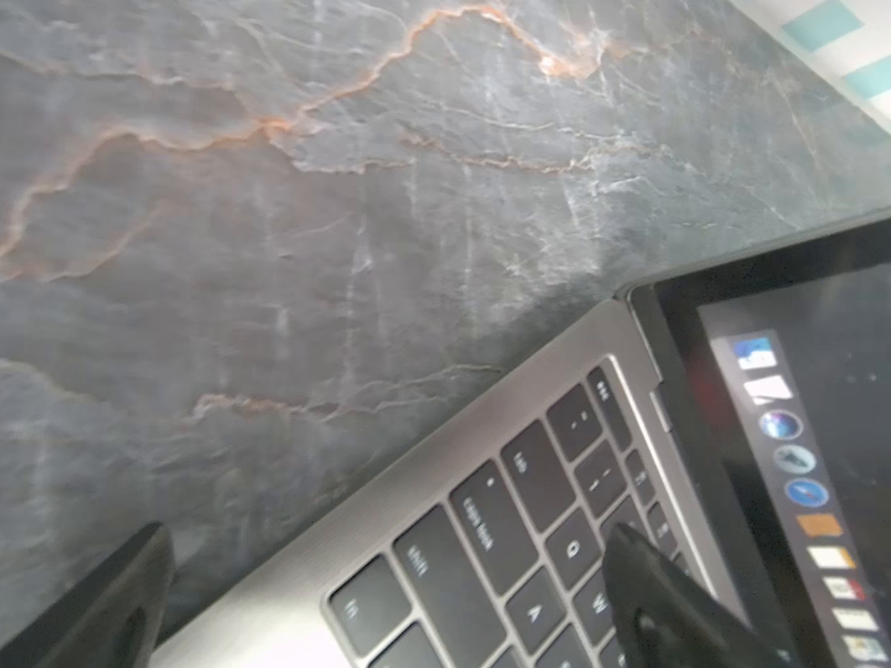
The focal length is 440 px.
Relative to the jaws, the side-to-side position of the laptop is 4.3 inches right.
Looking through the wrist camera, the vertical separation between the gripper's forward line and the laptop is 0.2 inches up.
